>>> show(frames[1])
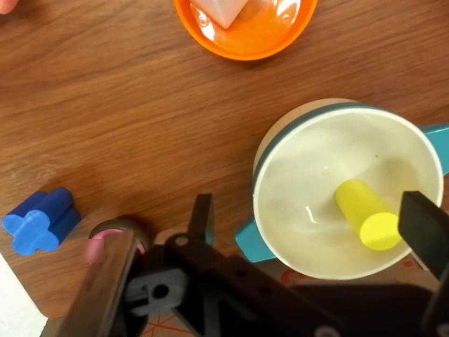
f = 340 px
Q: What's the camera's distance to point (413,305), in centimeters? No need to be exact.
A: 9 cm
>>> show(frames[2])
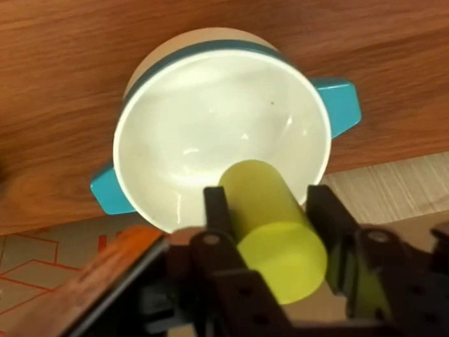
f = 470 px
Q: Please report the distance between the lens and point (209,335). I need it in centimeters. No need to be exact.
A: 11 cm
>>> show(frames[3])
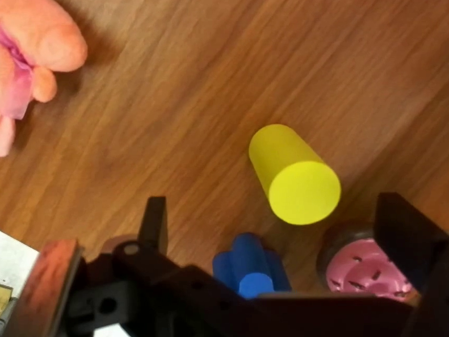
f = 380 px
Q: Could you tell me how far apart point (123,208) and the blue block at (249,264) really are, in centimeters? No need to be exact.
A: 8 cm
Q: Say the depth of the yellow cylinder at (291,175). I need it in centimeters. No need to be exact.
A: 15 cm
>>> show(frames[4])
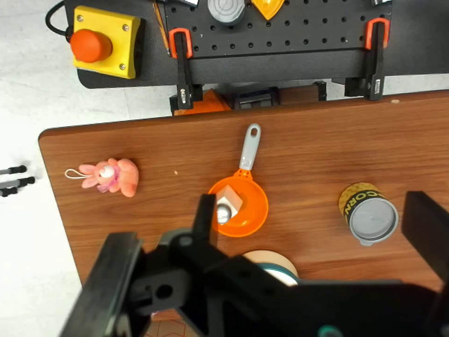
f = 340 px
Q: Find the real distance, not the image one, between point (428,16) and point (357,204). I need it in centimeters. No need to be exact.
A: 28 cm
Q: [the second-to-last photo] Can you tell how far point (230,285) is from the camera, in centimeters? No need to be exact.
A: 21 cm
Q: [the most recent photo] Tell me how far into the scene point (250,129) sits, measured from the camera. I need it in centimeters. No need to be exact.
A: 45 cm
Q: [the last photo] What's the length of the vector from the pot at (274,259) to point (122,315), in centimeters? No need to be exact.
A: 45 cm
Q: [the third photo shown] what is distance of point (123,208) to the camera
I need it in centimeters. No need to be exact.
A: 23 cm
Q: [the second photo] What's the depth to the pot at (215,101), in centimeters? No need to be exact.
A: 31 cm
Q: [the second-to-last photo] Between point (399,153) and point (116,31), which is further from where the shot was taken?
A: point (399,153)
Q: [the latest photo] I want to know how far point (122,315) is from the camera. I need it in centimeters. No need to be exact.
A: 9 cm
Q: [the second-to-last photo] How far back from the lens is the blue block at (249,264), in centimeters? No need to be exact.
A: 21 cm
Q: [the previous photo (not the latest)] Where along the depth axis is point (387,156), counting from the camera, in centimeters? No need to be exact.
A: 23 cm
